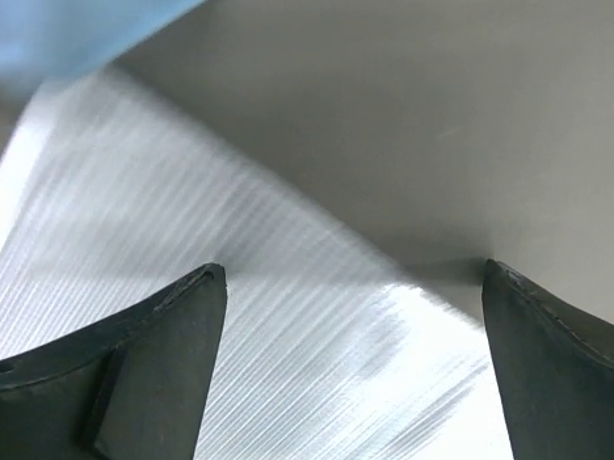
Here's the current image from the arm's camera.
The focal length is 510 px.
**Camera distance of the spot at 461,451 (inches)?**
7.2 in.

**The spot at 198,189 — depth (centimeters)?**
14.1 cm from the camera.

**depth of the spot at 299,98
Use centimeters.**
Around 12.6 cm.

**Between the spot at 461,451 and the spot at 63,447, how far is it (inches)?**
Around 5.9 in.

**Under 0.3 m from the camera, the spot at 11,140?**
yes

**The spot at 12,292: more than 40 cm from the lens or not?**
no

